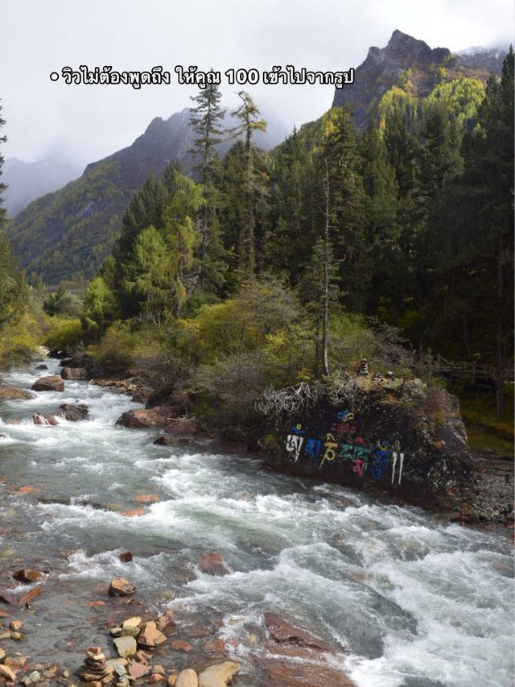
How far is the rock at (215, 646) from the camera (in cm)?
630.1
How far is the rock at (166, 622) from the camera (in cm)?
668.0
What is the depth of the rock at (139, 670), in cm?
555.1
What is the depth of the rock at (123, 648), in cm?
593.0
